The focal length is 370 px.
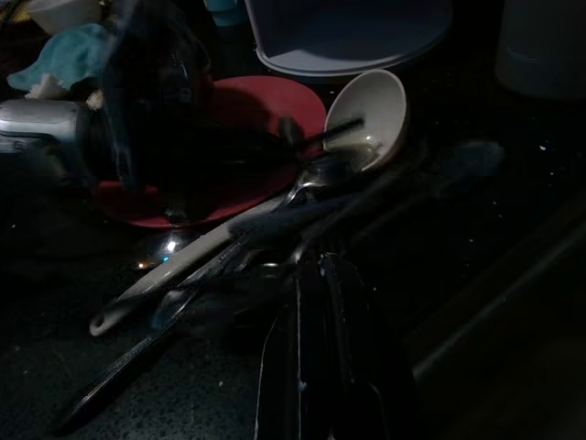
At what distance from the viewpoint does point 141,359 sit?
20.4 cm

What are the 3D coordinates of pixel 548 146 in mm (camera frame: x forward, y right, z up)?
(255, 178, 46)

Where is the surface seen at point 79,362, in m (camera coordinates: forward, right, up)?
(0.215, -0.126, -0.088)

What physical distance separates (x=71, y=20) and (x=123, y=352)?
0.56 meters

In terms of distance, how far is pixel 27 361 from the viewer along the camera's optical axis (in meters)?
0.22

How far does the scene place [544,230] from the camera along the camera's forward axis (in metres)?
0.21

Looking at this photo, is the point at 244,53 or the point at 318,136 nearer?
the point at 318,136

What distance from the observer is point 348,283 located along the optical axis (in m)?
0.09

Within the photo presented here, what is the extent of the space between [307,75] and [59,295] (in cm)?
28.6

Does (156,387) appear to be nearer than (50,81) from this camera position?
Yes

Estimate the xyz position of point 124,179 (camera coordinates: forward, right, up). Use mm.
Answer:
(242, -112, 22)

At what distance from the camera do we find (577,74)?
26.0 centimetres

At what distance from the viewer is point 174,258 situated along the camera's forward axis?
0.748 feet

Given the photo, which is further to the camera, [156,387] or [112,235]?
[112,235]

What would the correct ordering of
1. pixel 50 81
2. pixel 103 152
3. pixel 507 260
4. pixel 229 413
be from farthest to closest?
1. pixel 50 81
2. pixel 103 152
3. pixel 507 260
4. pixel 229 413

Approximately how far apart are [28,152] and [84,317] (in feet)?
0.38

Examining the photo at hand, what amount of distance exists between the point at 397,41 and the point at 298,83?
10.8cm

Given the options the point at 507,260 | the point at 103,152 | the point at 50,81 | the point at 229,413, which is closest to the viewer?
the point at 229,413

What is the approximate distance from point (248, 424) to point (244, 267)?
8.2cm

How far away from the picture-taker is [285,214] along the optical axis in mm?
230

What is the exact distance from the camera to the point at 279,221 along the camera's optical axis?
8.91 inches

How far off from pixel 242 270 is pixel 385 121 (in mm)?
140

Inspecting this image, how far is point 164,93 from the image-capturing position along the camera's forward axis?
0.26 meters
